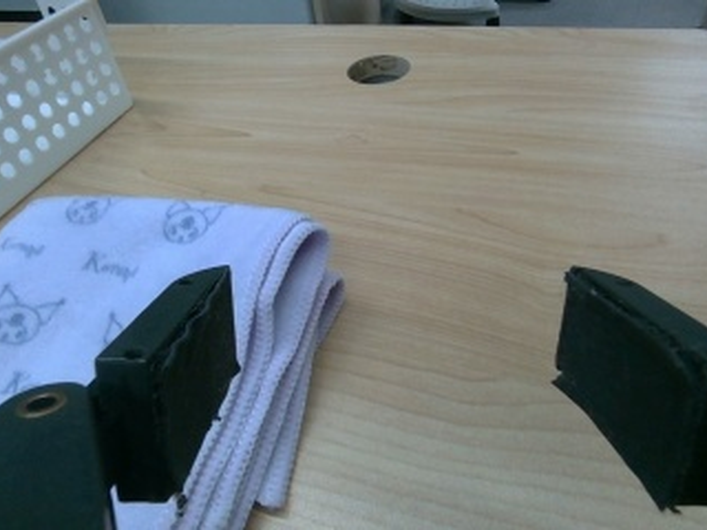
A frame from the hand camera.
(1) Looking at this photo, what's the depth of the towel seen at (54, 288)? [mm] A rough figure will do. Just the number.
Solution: 201
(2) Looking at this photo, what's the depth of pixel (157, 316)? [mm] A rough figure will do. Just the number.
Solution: 78
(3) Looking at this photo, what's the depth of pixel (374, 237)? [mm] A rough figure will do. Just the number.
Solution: 245
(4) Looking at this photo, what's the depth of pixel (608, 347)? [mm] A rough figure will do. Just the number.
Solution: 82
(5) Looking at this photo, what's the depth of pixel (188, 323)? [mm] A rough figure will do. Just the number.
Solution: 78
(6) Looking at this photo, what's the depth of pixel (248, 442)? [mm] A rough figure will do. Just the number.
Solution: 156
